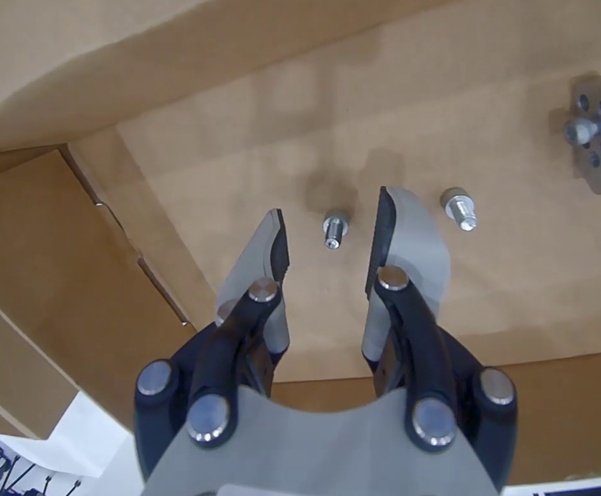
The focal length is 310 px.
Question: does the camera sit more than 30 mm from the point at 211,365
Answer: yes

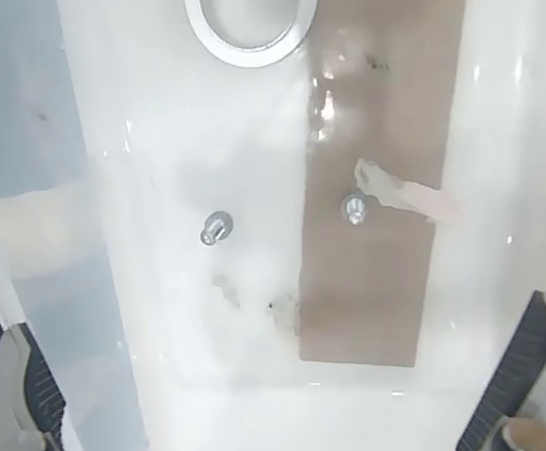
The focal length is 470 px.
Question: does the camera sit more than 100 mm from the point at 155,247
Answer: yes

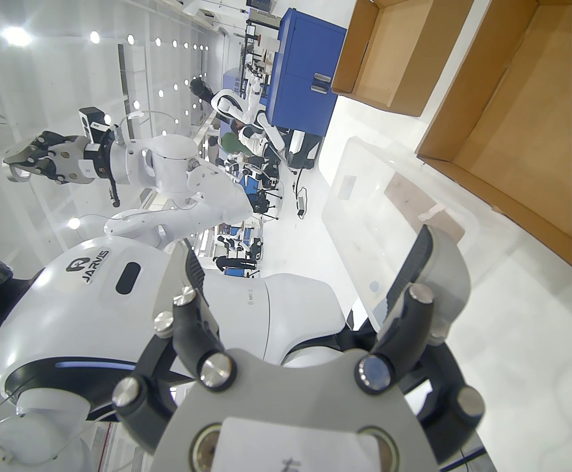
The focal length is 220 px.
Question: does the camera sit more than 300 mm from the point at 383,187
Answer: yes

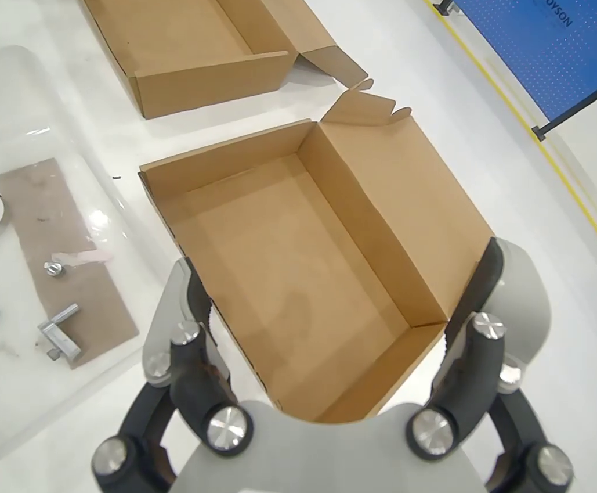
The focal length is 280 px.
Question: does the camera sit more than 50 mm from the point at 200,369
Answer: yes

